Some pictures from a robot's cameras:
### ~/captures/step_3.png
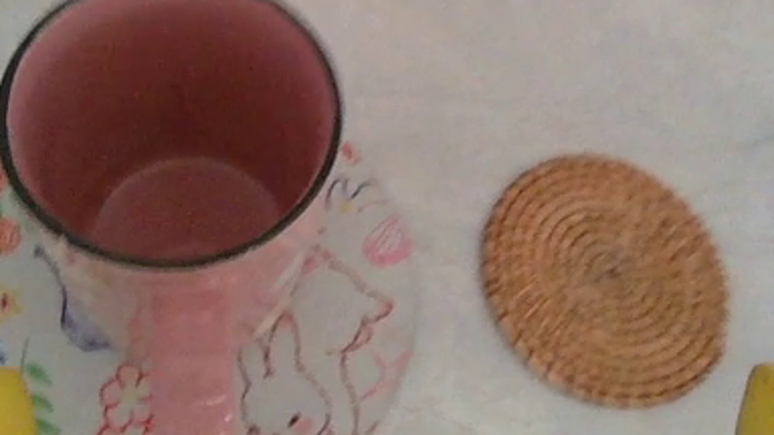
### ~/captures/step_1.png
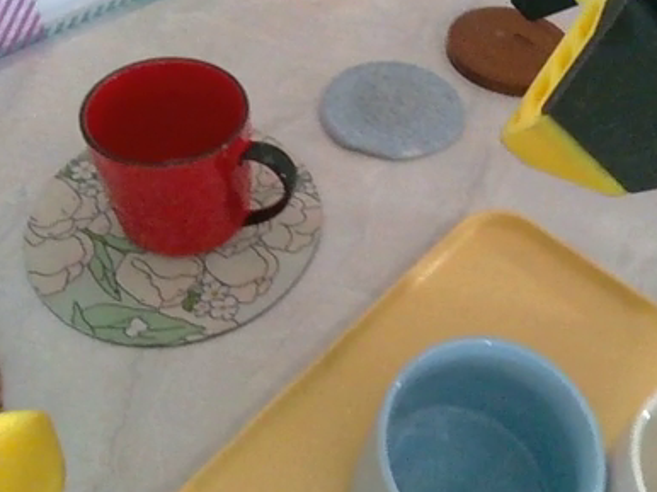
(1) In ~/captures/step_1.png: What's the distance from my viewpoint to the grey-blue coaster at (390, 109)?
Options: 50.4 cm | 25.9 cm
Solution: 50.4 cm
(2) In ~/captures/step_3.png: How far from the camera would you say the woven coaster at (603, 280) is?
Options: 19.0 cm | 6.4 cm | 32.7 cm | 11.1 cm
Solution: 32.7 cm
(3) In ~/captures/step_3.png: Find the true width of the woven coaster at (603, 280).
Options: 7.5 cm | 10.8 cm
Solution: 10.8 cm
